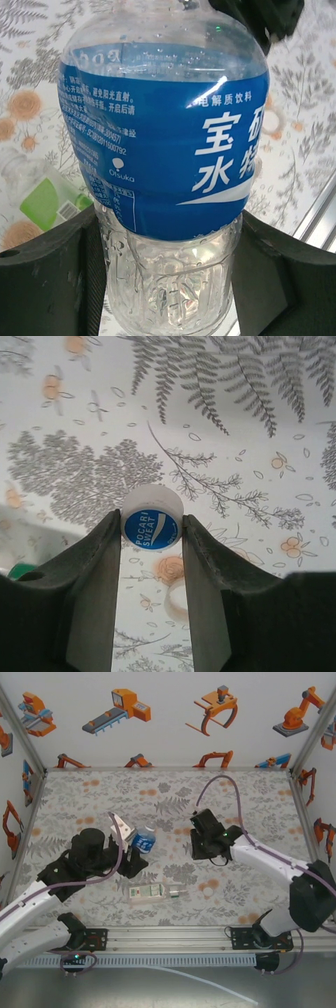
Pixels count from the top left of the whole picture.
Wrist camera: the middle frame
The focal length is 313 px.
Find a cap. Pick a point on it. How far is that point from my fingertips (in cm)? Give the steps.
Where the fingertips would meet: pixel (152, 520), depth ≈ 14.9 cm
Cap: pixel (151, 525), depth ≈ 13.8 cm
Forward = object depth − fingertip depth = 13.8 − 14.9 = -1.1 cm
Right of the fingertips ≈ -0.1 cm
Down from the fingertips ≈ 0.1 cm
Distance = √(forward² + right² + down²) = √((-1.1)² + (-0.1)² + 0.1²) = 1.1 cm
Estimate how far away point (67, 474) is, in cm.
23.6
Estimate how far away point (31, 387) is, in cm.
21.7
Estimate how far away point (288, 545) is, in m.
0.23
